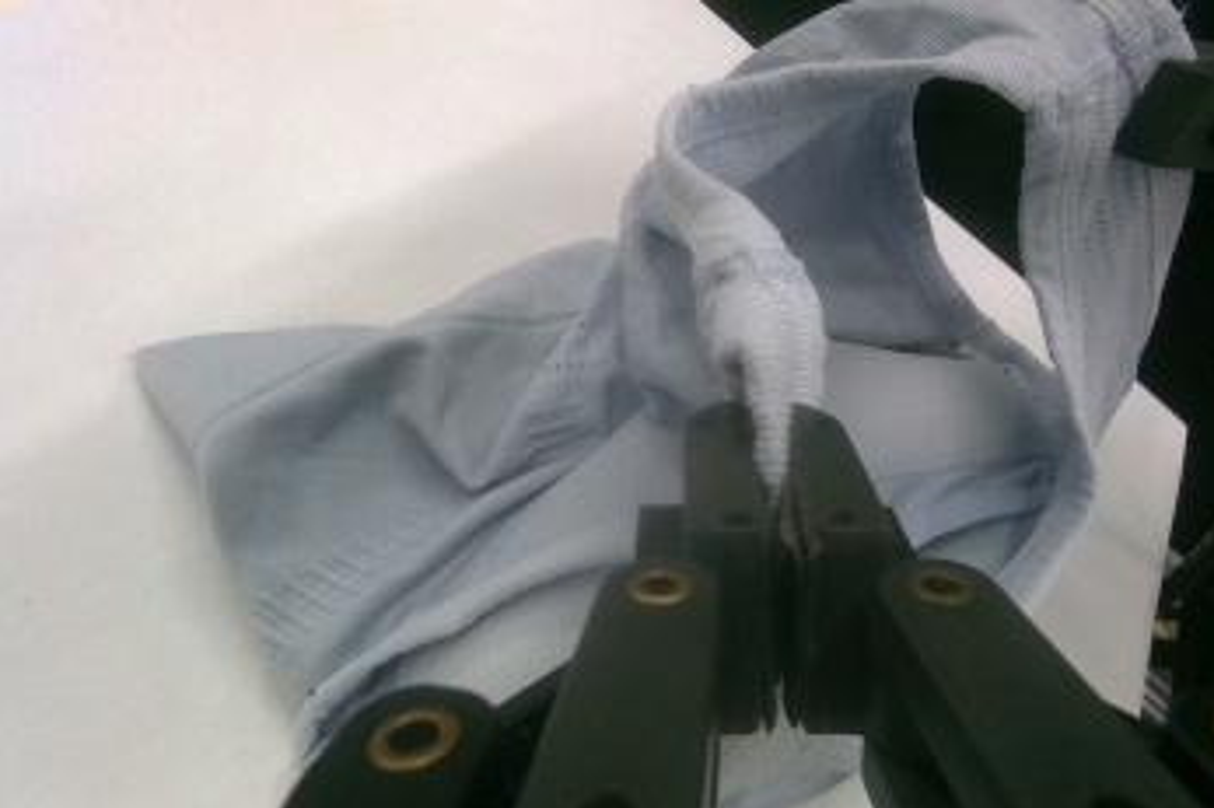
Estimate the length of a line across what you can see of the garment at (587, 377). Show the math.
Real size ≈ 27.0 cm
Edge pixels: (197, 460), (1166, 256)
Size in the image = √((1166 − 197)² + (460 − 256)²) = 990 px
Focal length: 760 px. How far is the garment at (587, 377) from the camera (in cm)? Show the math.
Distance = focal length × real size ÷ size in the image = 760 × 27.0 ÷ 990 = 20.7 cm
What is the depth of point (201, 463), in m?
0.20
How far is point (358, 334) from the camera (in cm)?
25.0
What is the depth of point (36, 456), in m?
0.20
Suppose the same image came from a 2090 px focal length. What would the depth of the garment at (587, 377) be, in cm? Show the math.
Distance = focal length × real size ÷ size in the image = 2090 × 27.0 ÷ 990 = 57.0 cm
